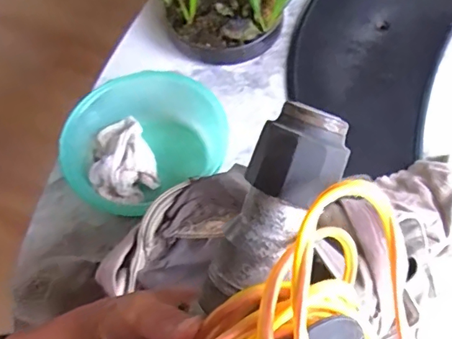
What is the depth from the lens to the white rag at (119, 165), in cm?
68.3
